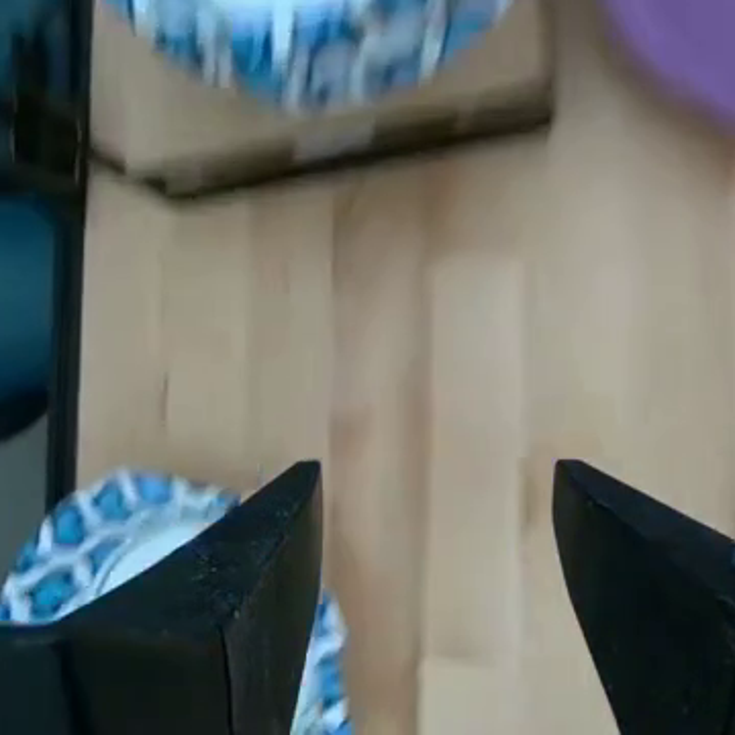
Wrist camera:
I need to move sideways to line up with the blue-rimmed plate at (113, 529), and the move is 14.1 cm left.
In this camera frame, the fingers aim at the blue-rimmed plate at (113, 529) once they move down.
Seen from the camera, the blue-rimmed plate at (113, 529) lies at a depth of 31.9 cm.
